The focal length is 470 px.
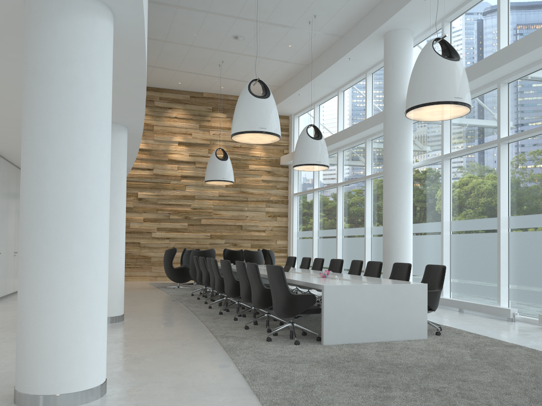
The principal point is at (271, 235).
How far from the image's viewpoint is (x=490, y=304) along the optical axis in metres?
8.46

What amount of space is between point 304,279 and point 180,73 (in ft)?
34.5

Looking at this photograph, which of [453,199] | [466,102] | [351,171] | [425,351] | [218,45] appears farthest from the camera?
[351,171]

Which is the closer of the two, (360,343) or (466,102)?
(360,343)

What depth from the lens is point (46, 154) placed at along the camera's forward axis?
135 inches

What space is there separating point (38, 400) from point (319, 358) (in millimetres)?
2720

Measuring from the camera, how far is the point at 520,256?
812 centimetres

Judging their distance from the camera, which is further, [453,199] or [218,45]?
[218,45]

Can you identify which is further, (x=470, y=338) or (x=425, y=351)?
(x=470, y=338)

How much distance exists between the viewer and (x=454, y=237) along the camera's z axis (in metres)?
9.79

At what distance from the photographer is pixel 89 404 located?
351 cm

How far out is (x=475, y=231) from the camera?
30.2 ft

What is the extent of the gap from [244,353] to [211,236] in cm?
1170

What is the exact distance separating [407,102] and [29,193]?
4.99 meters

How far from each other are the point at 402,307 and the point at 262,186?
11690 millimetres

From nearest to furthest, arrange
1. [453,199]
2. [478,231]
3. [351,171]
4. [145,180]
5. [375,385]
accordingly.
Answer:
1. [375,385]
2. [478,231]
3. [453,199]
4. [351,171]
5. [145,180]

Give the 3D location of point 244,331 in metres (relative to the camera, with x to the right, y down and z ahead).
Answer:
(-0.37, 1.34, 6.54)

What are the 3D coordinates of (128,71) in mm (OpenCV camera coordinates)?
(-1561, -1795, 5136)

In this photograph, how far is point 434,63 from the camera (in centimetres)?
622

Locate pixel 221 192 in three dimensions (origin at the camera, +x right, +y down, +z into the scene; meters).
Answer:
(-1.77, -1.53, 16.79)

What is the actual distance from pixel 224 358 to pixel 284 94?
486 inches

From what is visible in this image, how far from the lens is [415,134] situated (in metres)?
11.2

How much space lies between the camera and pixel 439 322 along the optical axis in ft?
25.1
